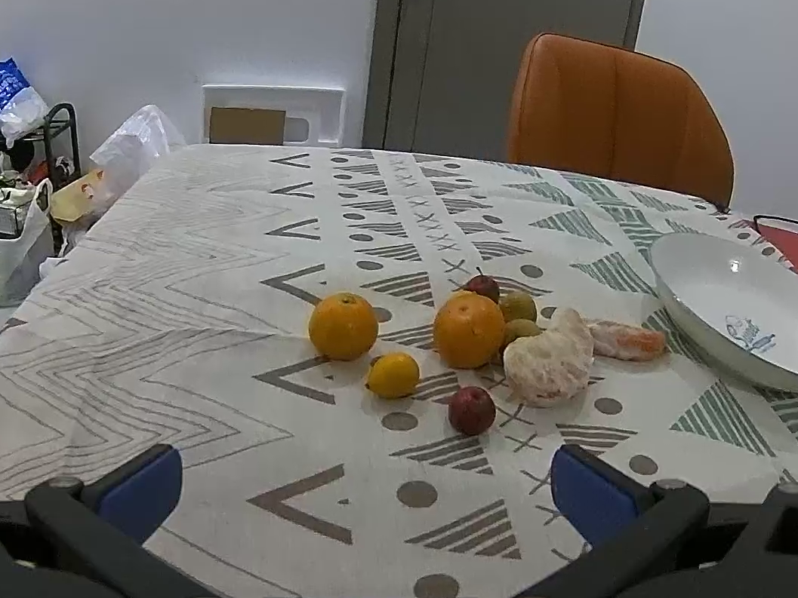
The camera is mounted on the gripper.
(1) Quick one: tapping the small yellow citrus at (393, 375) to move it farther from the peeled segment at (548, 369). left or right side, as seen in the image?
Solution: right
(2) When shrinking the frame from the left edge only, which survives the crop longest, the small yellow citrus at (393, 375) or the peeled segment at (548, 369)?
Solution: the peeled segment
